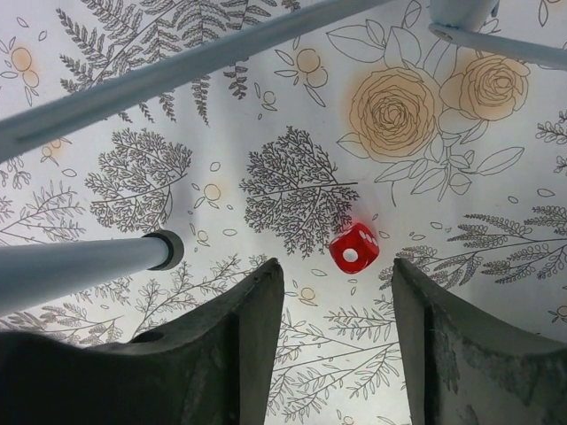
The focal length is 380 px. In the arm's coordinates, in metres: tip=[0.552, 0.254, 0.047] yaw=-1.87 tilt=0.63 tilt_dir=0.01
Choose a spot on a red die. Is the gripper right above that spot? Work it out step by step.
Red die: at (353, 247)
Where the gripper would land: (349, 244)
Gap right in the picture ~ 0.003 m
Gap up in the picture ~ -0.001 m
Picture right, in the arm's axes = (cos(yaw), sin(yaw)) = (cos(-1.87), sin(-1.87)) = (-0.295, -0.956)
Picture up, in the arm's axes = (-sin(yaw), cos(yaw)) = (0.956, -0.295)
Move = gap right * picture right + gap up * picture up = 0.003 * (-0.295, -0.956) + (-0.001) * (0.956, -0.295) = (-0.002, -0.003) m
New position = tip + move = (0.552, 0.254) + (-0.002, -0.003) = (0.550, 0.251) m
Length of the move = sqrt((-0.002)**2 + (-0.003)**2) = 0.004 m
Lined up (within 0.02 m)? 0.004 < 0.02, so yes
